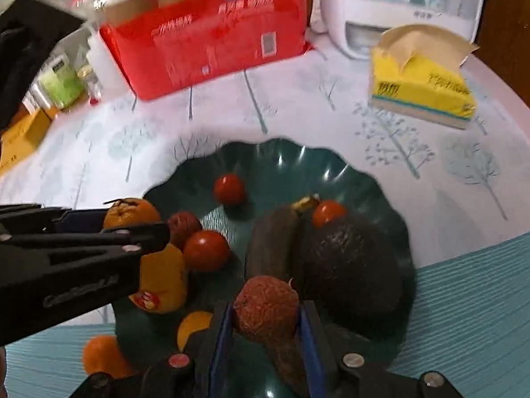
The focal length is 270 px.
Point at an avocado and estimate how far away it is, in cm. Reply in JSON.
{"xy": [346, 268], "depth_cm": 15.8}
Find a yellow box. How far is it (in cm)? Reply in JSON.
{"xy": [415, 79], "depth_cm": 23.8}
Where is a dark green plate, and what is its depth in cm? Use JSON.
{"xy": [279, 171], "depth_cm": 24.3}
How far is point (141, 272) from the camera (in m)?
0.169
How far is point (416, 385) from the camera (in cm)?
6.7
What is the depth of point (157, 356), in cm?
17.9
